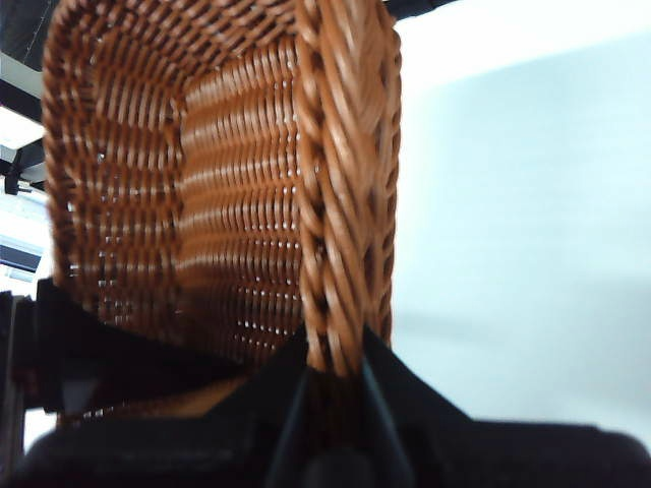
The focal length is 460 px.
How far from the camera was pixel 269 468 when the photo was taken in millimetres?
68

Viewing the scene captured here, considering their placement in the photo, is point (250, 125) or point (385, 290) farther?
point (250, 125)

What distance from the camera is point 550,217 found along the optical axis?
30.9cm

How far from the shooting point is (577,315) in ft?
0.92

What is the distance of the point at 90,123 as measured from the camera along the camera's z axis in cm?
23.1

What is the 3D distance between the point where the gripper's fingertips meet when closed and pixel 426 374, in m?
0.22

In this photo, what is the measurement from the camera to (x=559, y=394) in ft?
0.89

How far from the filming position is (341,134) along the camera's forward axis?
102 millimetres

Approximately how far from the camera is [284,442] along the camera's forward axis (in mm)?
78

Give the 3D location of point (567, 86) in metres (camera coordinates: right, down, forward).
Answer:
(0.169, -0.113, 0.333)

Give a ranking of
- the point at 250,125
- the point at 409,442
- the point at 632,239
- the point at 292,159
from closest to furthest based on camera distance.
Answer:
the point at 409,442
the point at 292,159
the point at 250,125
the point at 632,239

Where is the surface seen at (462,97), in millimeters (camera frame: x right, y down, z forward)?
(109, -124, 391)

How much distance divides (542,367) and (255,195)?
20.3 centimetres

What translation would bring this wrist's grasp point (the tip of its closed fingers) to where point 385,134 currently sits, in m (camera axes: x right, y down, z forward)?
(0.013, -0.060, 0.006)

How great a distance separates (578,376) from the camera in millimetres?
268

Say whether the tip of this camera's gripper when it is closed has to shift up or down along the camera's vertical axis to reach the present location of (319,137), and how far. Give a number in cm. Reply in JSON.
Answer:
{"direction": "up", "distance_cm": 5.4}

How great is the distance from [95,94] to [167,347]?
131 millimetres

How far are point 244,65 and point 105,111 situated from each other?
0.08 metres

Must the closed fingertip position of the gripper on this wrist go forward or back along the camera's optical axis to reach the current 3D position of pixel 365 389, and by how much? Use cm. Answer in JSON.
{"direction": "back", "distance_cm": 2.4}

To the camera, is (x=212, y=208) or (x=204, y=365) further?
(x=212, y=208)

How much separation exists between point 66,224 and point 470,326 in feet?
0.83

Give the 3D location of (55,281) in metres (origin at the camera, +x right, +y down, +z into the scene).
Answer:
(-0.133, 0.018, 0.220)

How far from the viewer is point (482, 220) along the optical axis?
13.35 inches

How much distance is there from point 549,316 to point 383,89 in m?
0.22

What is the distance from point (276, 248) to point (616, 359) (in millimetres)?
203

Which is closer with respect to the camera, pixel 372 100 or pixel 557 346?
pixel 372 100

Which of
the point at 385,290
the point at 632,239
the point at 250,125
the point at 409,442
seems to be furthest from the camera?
the point at 632,239
